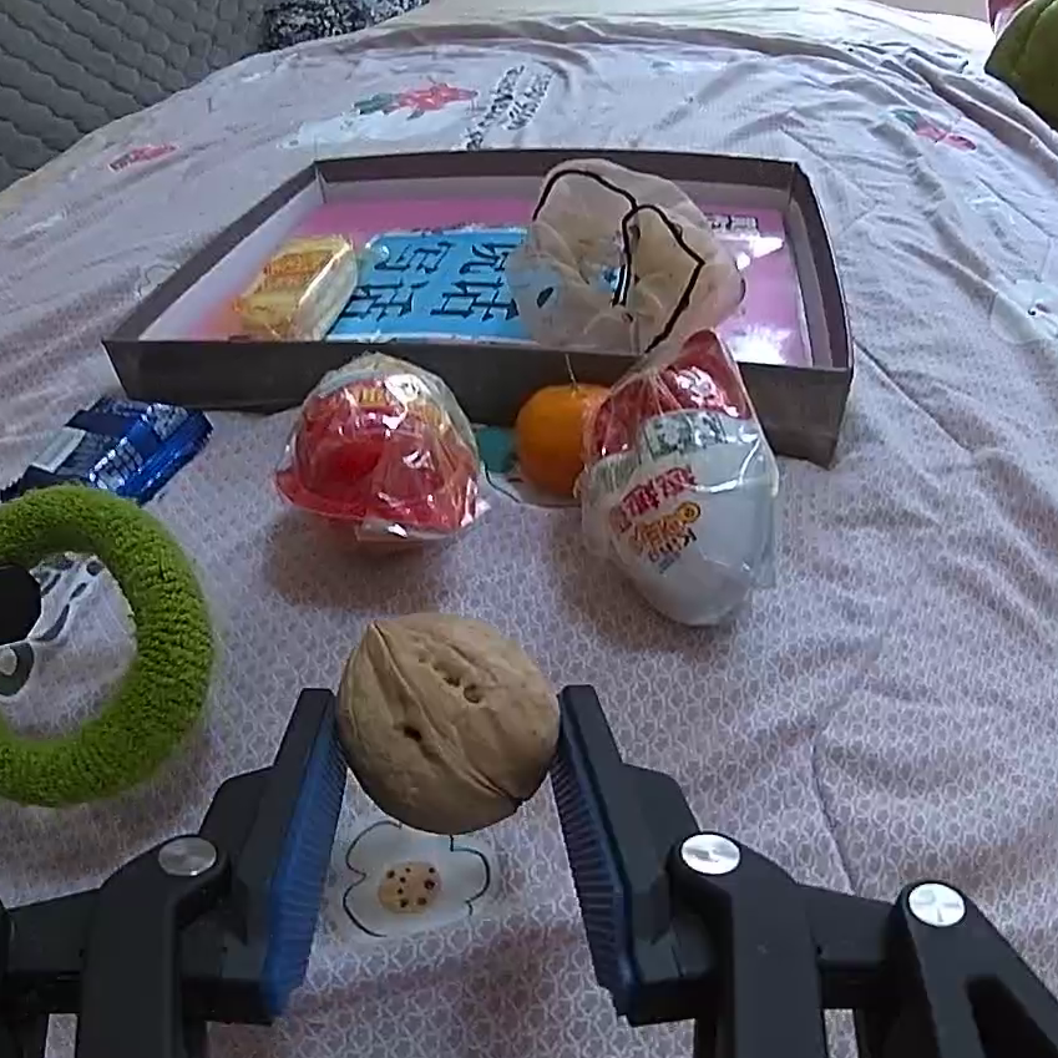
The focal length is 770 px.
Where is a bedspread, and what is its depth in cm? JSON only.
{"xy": [1021, 639], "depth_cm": 16.6}
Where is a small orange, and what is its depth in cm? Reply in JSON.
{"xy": [560, 433], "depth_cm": 22.6}
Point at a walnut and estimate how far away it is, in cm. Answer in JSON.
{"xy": [447, 720], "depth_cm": 10.2}
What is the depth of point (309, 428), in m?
0.195
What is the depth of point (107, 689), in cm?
19.2
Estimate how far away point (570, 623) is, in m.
0.192
